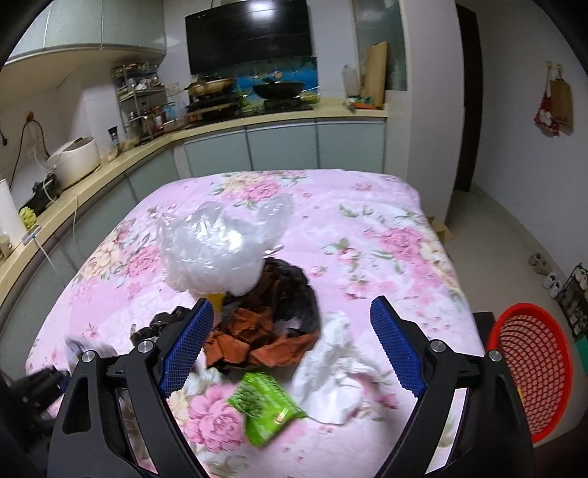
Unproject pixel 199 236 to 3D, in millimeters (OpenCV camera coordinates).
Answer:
(-63, -3, 145)

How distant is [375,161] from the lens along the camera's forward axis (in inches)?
45.76

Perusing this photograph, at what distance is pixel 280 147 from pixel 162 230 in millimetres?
1067

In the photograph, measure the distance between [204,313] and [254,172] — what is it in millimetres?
484

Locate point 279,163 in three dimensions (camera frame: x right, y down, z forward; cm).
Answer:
(-6.9, -41.7, 116.4)

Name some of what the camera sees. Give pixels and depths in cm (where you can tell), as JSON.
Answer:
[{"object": "brown paper scraps", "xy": [257, 342], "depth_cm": 15.8}, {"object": "red basket", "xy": [529, 371]}, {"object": "green packet", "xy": [264, 411], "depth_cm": 13.1}, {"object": "white tissue", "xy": [334, 371], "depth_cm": 15.2}]

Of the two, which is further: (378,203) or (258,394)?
(378,203)

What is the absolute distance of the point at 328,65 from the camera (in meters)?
1.24

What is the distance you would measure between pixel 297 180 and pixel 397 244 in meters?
0.27

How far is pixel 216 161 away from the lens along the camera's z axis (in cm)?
114.2

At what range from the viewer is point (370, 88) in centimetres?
101.7

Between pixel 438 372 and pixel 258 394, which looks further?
pixel 258 394

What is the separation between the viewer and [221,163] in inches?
45.19

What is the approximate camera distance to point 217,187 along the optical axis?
49.3 cm

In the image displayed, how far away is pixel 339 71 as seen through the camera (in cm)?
126.6

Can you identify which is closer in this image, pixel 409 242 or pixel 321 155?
pixel 409 242

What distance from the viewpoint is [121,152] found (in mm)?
944

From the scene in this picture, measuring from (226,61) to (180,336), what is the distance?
1.68 meters
